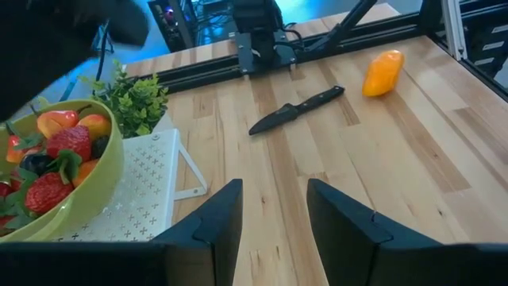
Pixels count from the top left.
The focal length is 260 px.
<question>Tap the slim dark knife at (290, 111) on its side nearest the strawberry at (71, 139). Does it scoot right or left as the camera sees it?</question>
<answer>right</answer>
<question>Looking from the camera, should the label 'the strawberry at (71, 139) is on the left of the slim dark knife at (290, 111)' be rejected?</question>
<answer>no</answer>
